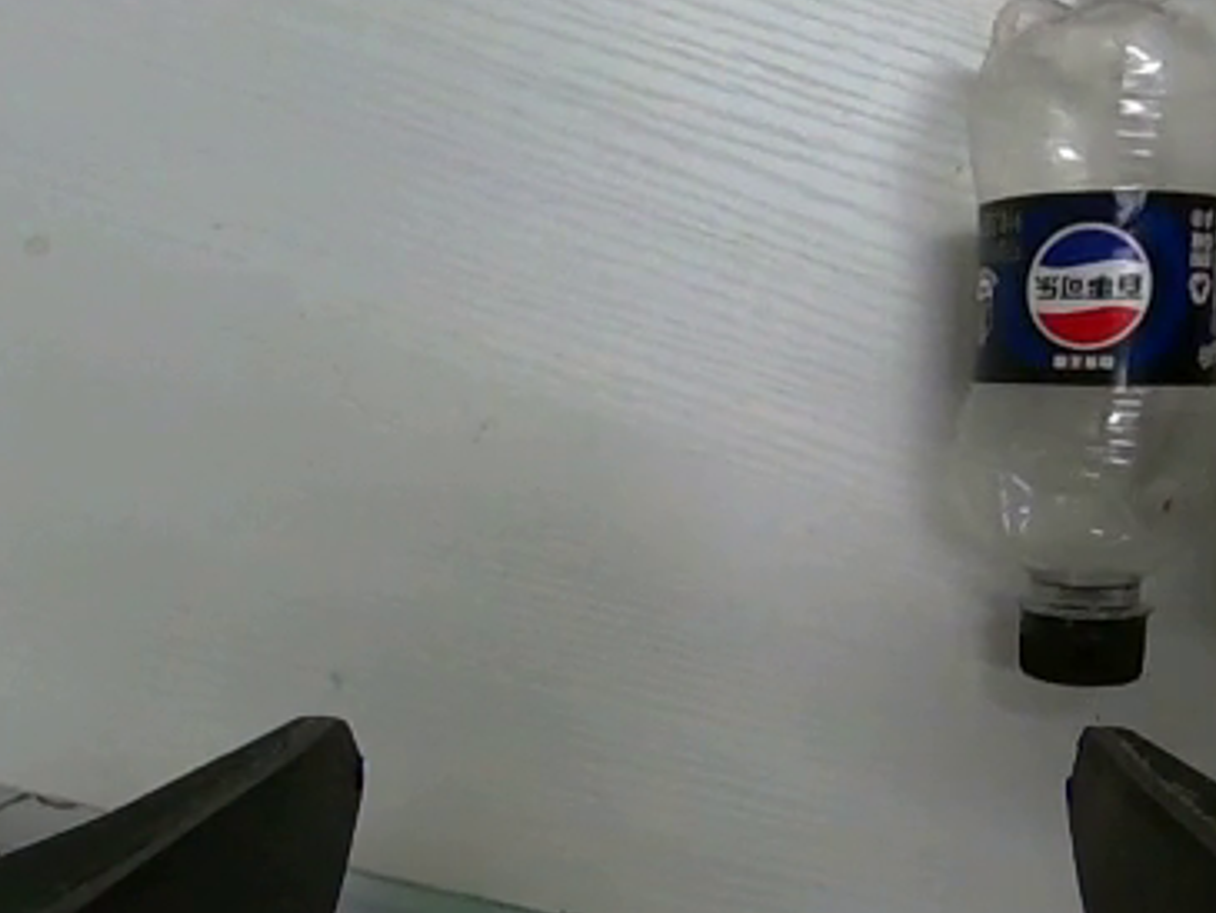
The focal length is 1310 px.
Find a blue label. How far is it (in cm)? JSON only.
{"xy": [1101, 284], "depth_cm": 27.4}
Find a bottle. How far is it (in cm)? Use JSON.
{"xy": [1107, 94], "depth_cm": 27.5}
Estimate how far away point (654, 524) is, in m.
0.325
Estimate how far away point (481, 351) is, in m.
0.314
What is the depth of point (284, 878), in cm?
13.0
